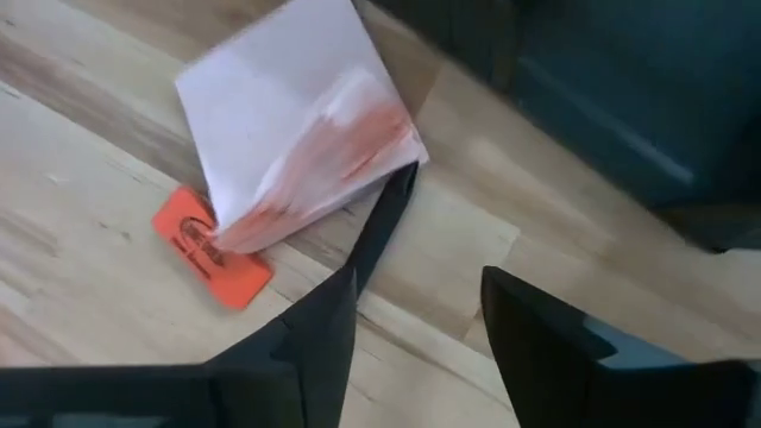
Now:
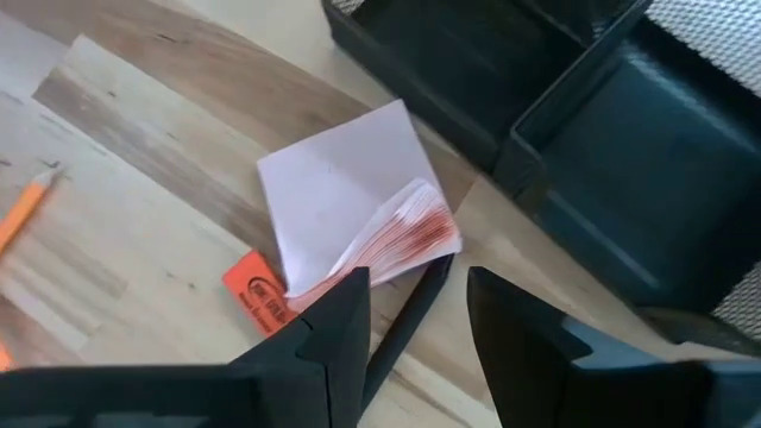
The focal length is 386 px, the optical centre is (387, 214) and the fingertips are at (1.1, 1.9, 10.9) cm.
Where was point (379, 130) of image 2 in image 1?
[308, 14]
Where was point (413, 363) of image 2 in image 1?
[376, 301]
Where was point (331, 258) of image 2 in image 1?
[260, 183]
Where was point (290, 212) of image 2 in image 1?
[213, 133]
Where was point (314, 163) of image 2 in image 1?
[235, 70]
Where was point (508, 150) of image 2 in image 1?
[458, 6]
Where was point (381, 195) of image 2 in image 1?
[311, 97]
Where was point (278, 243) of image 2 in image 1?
[204, 170]
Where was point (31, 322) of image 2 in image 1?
out of view
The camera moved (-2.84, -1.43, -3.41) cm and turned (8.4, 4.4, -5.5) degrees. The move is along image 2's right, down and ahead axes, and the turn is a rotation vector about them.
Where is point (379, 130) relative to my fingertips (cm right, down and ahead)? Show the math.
Same point in image 1: (308, 14)
Lens distortion: small
With the camera's turn undone = (308, 14) rotated by (-8.4, -4.4, 5.5) degrees = (299, 71)
Parallax in x = 299 - 379 = -80 px
Pixels from centre = 299 - 387 = -88 px
Depth = (focal length · move right - pixels from centre · move ahead) / parallax = (386 · (-2.84) - (-88) · (-3.41)) / (-80) = (-1096.24 - 300.08) / (-80) = -1396.32 / (-80) = 17.5 cm
Right of the camera = (x - centre x) · depth / focal length = (379 - 387) · 17.5 / 386 = -0.4 cm
Down from the camera = (y - centre y) · depth / focal length = (130 - 214) · 17.5 / 386 = -3.8 cm
From the fingertips = (right, down, depth) - fingertips = (-0.4, -3.8, 17.5) - (1.1, 1.9, 10.9) = (-1.5, -5.7, 6.6) cm
If I closed now, would that point be between the fingertips? no
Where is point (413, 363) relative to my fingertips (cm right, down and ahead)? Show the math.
Same point in image 1: (376, 301)
Lens distortion: small
With the camera's turn undone = (376, 301) rotated by (-8.4, -4.4, 5.5) degrees = (333, 361)
Parallax in x = 333 - 413 = -80 px
Pixels from centre = 333 - 387 = -54 px
Depth = (focal length · move right - pixels from centre · move ahead) / parallax = (386 · (-2.84) - (-54) · (-3.41)) / (-80) = (-1096.24 - 184.14) / (-80) = -1280.38 / (-80) = 16.0 cm
Right of the camera = (x - centre x) · depth / focal length = (413 - 387) · 16.0 / 386 = 1.1 cm
Down from the camera = (y - centre y) · depth / focal length = (363 - 214) · 16.0 / 386 = 6.2 cm
From the fingertips = (right, down, depth) - fingertips = (1.1, 6.2, 16.0) - (1.1, 1.9, 10.9) = (0.0, 4.3, 5.1) cm
If I closed now, would that point be between the fingertips? no
